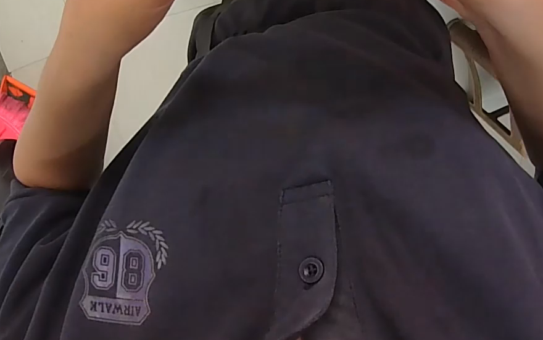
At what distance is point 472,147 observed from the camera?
0.588 feet

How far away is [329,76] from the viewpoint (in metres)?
0.227

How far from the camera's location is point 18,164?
256mm

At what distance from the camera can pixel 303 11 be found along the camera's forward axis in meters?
0.308

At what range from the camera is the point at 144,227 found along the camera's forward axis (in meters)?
0.186

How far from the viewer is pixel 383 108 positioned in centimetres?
20.0
